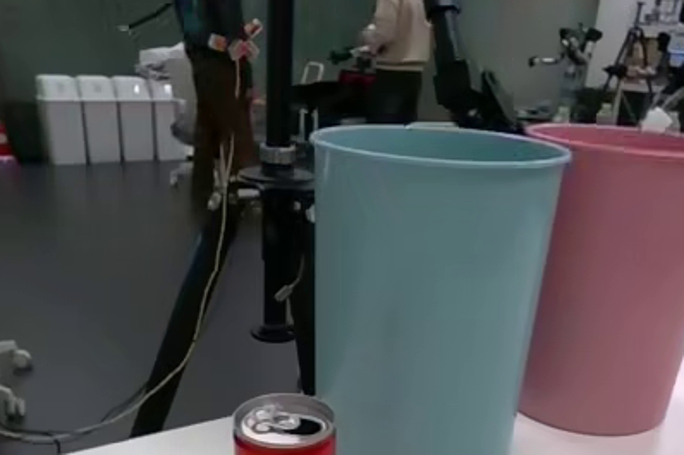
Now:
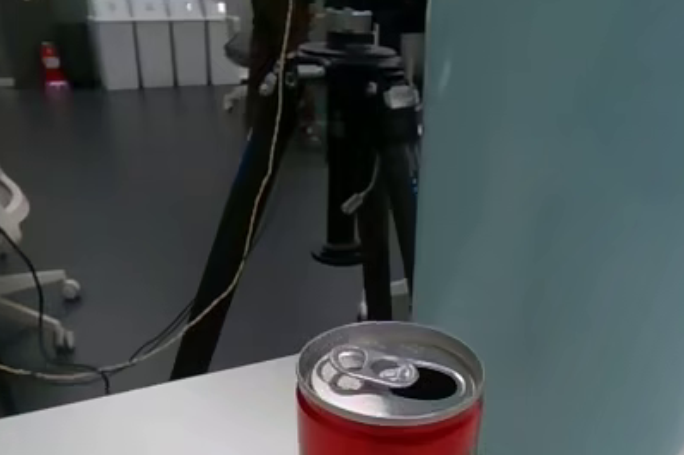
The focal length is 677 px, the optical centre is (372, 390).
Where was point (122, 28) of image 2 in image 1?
[71, 107]
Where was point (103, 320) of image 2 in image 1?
[55, 388]
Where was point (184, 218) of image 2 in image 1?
[132, 290]
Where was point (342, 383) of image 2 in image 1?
[258, 428]
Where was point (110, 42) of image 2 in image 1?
[59, 120]
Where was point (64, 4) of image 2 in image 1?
[13, 84]
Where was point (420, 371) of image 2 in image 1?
[301, 420]
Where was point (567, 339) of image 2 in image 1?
[406, 400]
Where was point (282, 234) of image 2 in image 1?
[227, 304]
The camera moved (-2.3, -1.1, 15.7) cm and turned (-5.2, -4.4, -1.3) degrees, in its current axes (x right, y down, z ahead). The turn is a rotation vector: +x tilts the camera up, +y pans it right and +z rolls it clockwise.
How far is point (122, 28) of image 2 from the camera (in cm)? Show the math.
Match in image 1: (71, 107)
Lens distortion: small
With the camera's turn undone = (71, 107) rotated by (5.2, 4.4, 1.3) degrees = (127, 36)
Parallax in y = 36 - 28 = 8 px, too small to triangulate
Depth ≈ 538.1 cm
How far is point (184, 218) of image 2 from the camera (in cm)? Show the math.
Match in image 1: (132, 290)
Lens distortion: small
With the camera's turn undone = (132, 290) rotated by (5.2, 4.4, 1.3) degrees = (188, 224)
Parallax in y = 224 - 218 = 6 px, too small to triangulate
Depth ≈ 307.7 cm
